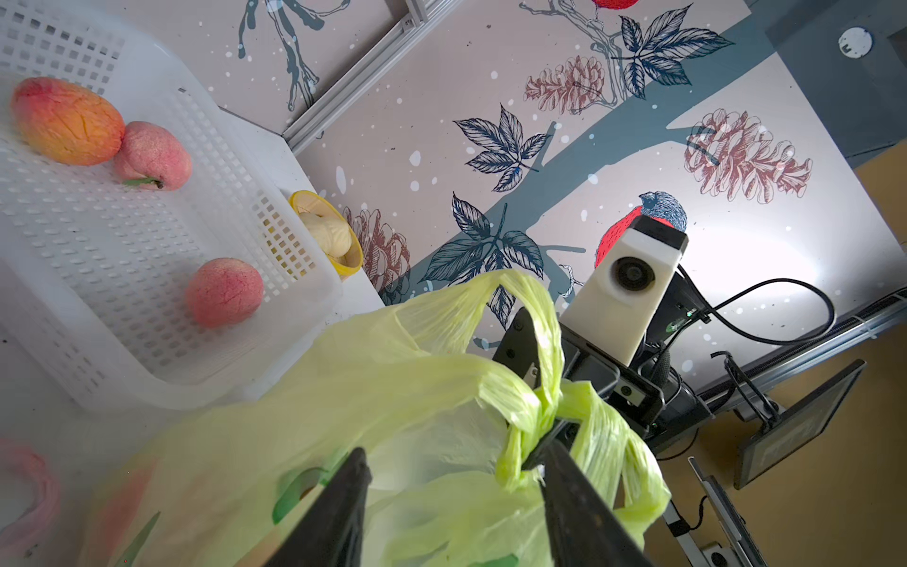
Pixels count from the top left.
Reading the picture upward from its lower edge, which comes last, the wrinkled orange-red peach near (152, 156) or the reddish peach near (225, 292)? the wrinkled orange-red peach
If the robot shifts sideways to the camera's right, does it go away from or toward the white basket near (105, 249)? away from
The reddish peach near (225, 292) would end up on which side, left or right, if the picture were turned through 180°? right
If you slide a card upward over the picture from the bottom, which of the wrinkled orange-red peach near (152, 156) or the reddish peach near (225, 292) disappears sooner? the reddish peach
